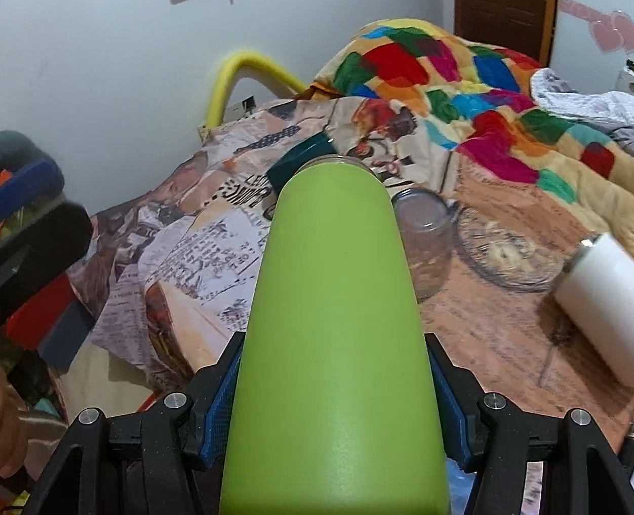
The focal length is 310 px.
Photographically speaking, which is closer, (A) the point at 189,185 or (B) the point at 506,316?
(B) the point at 506,316

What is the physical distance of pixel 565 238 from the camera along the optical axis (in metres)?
0.372

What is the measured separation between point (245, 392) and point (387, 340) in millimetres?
43

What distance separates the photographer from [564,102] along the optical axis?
1.913 feet

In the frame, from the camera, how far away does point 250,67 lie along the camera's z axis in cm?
122.8

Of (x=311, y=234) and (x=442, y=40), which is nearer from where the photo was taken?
(x=311, y=234)

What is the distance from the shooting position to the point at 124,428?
0.213 ft

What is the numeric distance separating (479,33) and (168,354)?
296.7 cm

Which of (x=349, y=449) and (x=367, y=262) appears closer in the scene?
(x=349, y=449)

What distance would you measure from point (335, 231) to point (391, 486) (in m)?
0.089

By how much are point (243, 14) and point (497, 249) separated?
4.588 feet

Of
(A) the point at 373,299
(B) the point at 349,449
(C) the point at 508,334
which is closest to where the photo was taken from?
(B) the point at 349,449

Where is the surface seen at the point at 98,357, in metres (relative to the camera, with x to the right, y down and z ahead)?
(-0.498, 0.224, 0.559)

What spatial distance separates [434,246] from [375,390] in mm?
187

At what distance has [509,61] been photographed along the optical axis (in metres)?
0.702

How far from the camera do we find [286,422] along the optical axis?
0.225 ft

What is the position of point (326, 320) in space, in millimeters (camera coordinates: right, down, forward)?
(3, 18, 89)

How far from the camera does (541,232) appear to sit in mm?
389

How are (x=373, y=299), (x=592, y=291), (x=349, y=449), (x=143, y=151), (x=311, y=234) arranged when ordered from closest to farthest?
(x=349, y=449)
(x=373, y=299)
(x=311, y=234)
(x=592, y=291)
(x=143, y=151)

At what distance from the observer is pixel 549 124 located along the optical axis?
0.530 meters

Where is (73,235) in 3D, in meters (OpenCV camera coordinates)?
(-0.069, -0.006, 0.068)

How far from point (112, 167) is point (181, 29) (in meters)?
0.626

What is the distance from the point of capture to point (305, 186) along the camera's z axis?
0.144 metres
